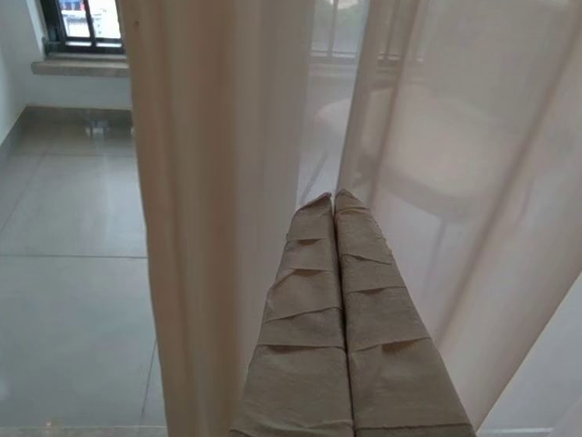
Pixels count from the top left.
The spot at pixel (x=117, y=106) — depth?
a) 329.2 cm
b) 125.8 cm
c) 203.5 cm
c
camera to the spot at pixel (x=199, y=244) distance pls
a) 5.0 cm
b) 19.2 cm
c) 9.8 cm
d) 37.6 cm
d
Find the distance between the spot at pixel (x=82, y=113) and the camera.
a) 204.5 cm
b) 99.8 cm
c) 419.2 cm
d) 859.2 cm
a
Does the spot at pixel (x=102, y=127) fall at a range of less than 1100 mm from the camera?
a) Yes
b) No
b
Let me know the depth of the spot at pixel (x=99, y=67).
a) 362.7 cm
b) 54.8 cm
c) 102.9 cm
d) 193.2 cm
d
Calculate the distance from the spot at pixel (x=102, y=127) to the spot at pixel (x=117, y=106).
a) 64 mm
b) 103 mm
b
